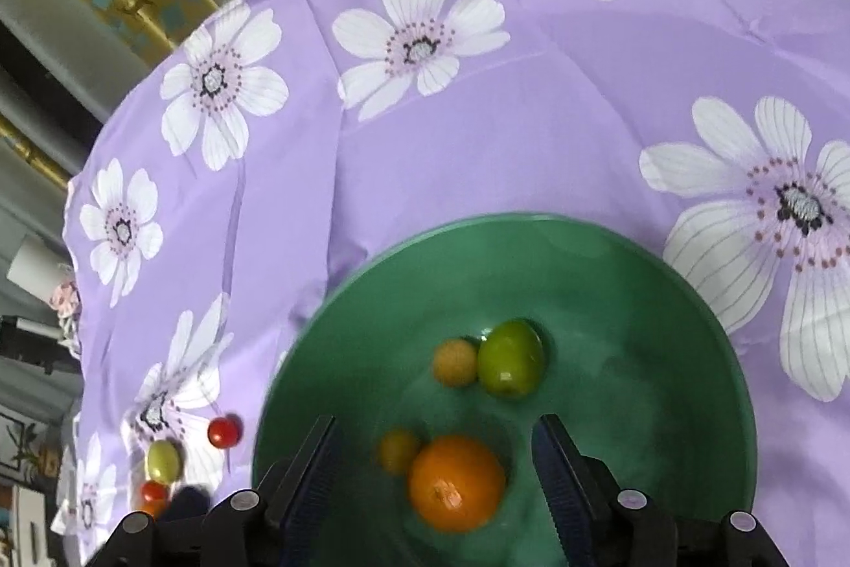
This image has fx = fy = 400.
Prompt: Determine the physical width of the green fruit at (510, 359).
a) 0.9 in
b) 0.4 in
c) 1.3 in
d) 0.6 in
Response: c

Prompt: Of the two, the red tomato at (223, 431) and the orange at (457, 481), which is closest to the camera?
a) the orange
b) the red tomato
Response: a

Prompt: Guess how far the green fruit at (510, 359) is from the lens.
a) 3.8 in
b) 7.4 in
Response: b

